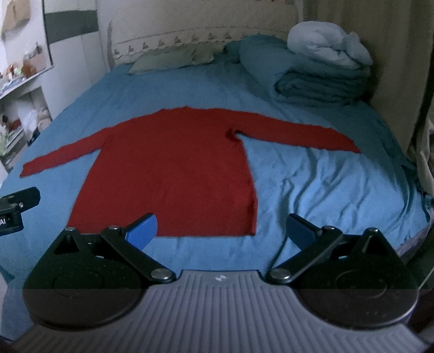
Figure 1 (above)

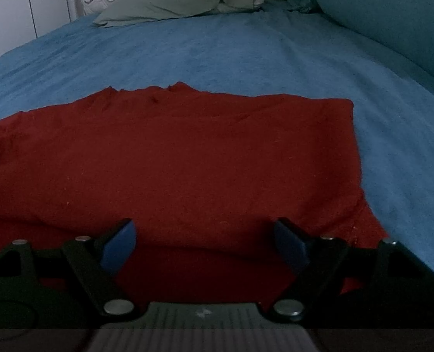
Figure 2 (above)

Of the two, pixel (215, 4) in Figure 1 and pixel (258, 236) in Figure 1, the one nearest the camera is pixel (258, 236) in Figure 1.
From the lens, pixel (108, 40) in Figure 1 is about 1391 millimeters away.
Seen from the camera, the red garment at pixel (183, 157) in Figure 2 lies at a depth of 179 millimeters.
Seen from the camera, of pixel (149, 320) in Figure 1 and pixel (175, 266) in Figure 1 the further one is pixel (175, 266) in Figure 1.
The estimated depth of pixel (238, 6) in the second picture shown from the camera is 996 millimeters.
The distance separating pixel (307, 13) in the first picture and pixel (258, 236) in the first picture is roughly 1721 millimeters.
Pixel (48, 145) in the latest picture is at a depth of 191 millimeters.
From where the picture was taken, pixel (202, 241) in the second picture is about 137 millimeters away.
